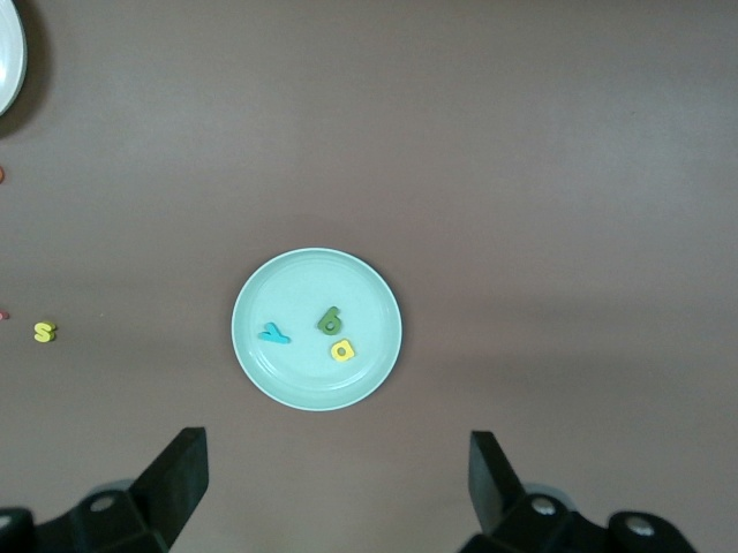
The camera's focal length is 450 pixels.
the blue plate at <316, 328> - width (cm):
19.8
